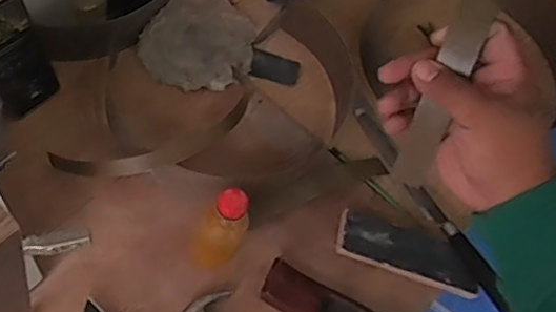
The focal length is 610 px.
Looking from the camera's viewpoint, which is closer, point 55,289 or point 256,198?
point 55,289

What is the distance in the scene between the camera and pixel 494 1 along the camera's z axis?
1.07 meters

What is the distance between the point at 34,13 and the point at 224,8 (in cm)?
29.8

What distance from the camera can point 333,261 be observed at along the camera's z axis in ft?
2.65

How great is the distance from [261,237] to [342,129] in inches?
8.70

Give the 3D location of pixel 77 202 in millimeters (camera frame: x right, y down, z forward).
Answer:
(-254, 61, 752)

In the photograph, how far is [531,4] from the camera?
1.01 metres

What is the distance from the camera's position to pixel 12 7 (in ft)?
2.35

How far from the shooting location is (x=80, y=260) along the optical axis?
72.2 cm

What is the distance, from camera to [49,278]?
70.6 cm

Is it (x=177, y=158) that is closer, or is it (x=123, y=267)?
(x=123, y=267)

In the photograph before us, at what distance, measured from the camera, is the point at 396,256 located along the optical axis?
0.80 meters

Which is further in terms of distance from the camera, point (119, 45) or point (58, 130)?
point (119, 45)

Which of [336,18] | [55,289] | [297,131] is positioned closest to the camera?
[55,289]

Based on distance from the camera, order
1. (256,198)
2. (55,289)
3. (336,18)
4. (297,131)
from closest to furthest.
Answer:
(55,289) < (256,198) < (297,131) < (336,18)

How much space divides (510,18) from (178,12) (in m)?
0.55

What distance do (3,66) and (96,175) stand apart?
0.621 feet

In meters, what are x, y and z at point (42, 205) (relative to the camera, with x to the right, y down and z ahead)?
(-0.302, 0.066, 0.755)

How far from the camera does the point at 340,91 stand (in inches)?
36.22

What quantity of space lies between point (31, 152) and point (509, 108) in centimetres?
58.0

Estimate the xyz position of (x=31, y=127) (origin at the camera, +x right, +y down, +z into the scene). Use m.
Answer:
(-0.328, -0.036, 0.772)

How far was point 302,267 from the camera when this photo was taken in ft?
2.65

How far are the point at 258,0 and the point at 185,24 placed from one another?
14.0 centimetres
